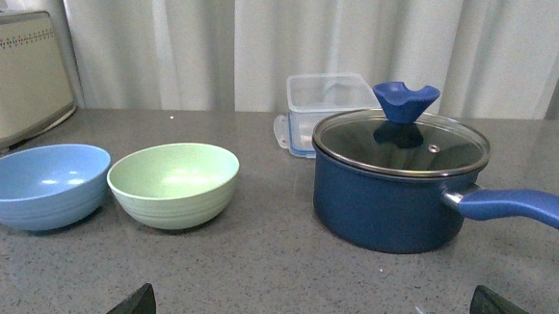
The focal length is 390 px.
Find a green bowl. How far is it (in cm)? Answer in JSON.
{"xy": [175, 185], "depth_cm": 45.8}
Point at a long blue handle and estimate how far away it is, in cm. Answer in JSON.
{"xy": [555, 211], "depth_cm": 25.5}
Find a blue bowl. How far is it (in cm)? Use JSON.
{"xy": [49, 185], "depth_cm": 45.4}
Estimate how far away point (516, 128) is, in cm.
67.0
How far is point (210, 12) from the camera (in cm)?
68.3
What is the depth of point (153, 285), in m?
0.329
